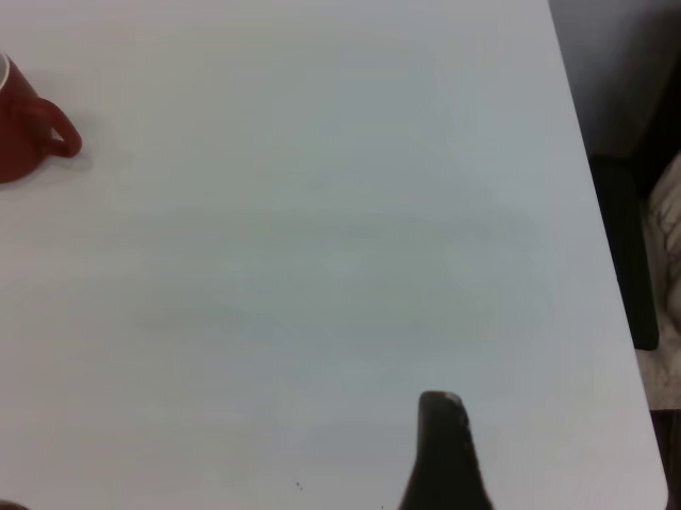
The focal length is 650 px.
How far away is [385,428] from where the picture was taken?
0.468 metres

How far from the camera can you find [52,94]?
2.032ft

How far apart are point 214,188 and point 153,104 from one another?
11.6cm

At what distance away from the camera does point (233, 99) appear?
2.023 feet

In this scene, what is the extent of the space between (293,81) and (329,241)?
7.21 inches

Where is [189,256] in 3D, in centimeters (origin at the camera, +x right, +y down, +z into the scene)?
(-12.0, -0.3, 53.6)

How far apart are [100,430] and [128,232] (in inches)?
6.56

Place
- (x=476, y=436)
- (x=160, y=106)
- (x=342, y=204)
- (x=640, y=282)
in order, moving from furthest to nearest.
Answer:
(x=640, y=282), (x=160, y=106), (x=342, y=204), (x=476, y=436)

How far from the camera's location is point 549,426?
46.9cm

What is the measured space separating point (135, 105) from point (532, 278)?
1.288ft

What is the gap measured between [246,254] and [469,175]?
20.9 centimetres

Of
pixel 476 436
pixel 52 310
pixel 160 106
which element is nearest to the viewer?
pixel 476 436

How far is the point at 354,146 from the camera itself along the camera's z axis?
0.590 meters

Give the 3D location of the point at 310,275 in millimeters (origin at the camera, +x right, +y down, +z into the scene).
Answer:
(-20, 12, 527)

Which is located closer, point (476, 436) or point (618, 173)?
point (476, 436)

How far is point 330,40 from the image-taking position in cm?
65.4

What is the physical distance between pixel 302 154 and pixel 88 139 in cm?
19.5

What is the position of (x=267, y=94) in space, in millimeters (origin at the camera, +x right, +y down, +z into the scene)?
(-64, -160, 620)

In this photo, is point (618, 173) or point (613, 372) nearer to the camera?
point (613, 372)

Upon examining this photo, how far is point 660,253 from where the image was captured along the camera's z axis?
2.733ft

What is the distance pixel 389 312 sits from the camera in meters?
0.511

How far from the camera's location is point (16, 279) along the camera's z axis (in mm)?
525

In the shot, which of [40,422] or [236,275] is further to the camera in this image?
[236,275]
